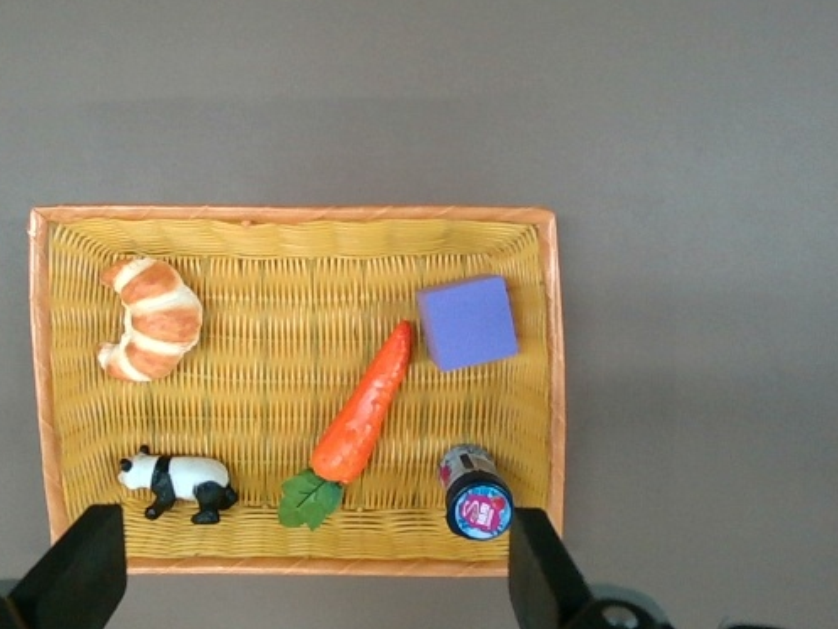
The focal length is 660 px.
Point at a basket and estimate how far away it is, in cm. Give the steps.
Position in the image: (302, 287)
Opposite edges: (37, 389), (561, 391)
Apparent span = sqrt((561 - 37)^2 + (391 - 389)^2) = 524 px
Real span: about 39.6 cm
Distance = focal length * real span / apparent span = 660 * 39.6 / 524 = 49.9 cm
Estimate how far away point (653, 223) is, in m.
0.552
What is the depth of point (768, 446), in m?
0.564
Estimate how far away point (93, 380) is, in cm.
53.7
